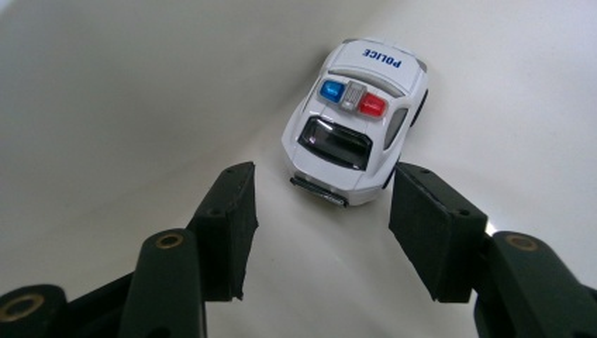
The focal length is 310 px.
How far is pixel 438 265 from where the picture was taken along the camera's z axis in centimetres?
7.0

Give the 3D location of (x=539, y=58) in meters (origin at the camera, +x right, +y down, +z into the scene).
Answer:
(0.099, -0.045, 0.124)

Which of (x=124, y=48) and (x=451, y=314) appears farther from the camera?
(x=451, y=314)

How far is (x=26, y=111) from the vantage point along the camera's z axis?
60mm

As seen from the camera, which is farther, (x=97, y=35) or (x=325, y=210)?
(x=325, y=210)

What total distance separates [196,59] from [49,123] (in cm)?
3.6

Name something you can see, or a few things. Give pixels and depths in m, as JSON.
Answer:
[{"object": "white toy police car", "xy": [356, 133], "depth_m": 0.094}]

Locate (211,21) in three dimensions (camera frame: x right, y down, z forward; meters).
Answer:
(-0.022, -0.037, 0.077)

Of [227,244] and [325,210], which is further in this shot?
[325,210]

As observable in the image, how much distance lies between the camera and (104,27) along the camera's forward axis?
0.060 m

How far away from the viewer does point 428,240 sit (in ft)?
0.245

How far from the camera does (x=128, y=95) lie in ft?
0.241

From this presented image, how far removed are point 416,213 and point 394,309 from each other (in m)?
0.054

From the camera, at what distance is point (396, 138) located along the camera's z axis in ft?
0.335

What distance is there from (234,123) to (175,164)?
0.083 feet

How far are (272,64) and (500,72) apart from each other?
0.094 m

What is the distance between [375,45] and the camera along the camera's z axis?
4.47 inches

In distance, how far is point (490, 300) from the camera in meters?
0.063
